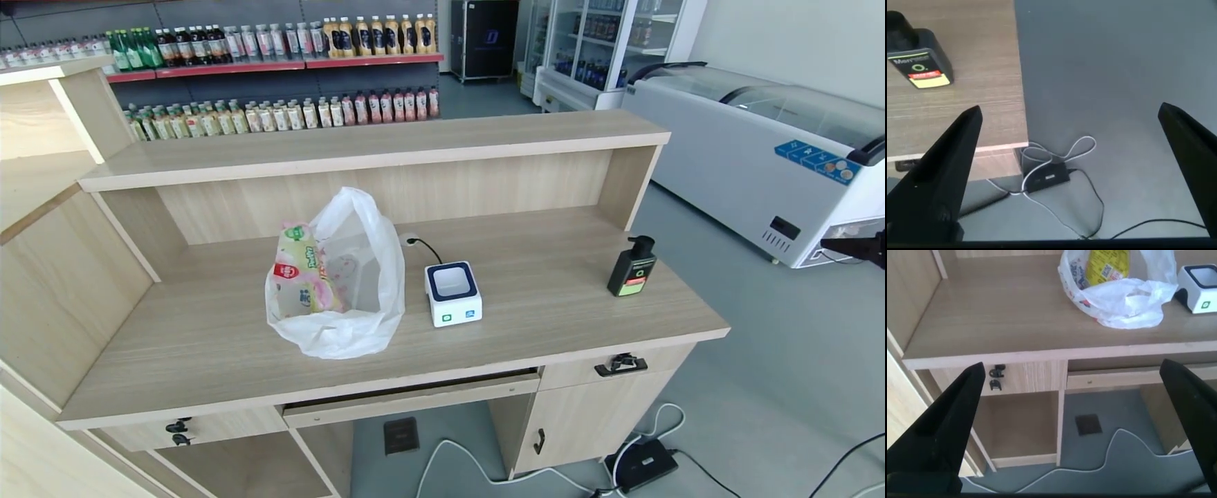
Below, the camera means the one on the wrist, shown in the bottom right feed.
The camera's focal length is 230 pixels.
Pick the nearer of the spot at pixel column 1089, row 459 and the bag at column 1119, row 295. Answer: The bag at column 1119, row 295.
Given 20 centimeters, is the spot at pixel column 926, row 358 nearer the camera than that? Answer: Nope.
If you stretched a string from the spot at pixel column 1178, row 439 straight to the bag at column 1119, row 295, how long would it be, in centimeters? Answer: Approximately 75.1 centimeters.
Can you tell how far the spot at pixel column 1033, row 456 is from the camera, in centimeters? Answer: Approximately 87.4 centimeters.
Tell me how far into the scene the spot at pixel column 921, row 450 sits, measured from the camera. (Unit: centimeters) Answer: Approximately 7.5 centimeters.
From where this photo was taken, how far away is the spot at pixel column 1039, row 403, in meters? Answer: Approximately 1.008 meters.
